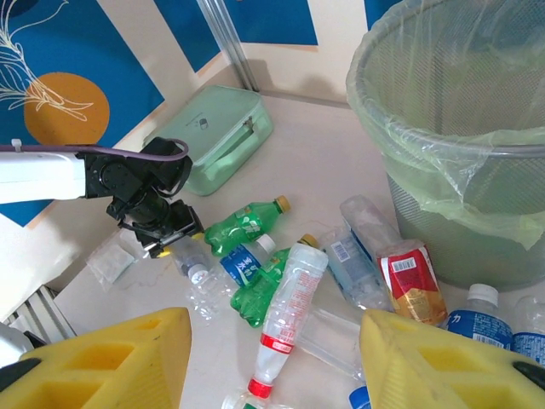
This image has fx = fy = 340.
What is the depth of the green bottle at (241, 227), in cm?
59.2
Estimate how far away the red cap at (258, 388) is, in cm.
46.4
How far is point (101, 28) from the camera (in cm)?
66.0
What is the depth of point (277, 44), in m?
0.796
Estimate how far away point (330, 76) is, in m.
0.766
